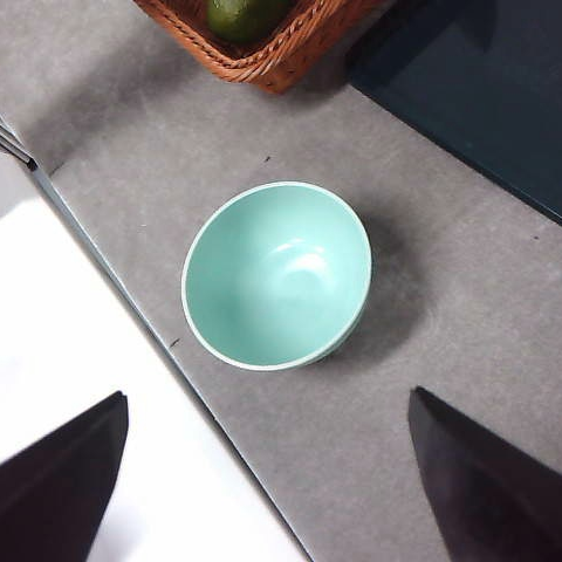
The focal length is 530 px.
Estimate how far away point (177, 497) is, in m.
0.35
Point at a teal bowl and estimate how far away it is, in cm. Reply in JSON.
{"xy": [275, 283], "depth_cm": 37.0}
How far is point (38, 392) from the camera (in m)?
0.41
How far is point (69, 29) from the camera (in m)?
0.56
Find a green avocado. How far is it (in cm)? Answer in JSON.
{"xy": [237, 20], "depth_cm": 43.6}
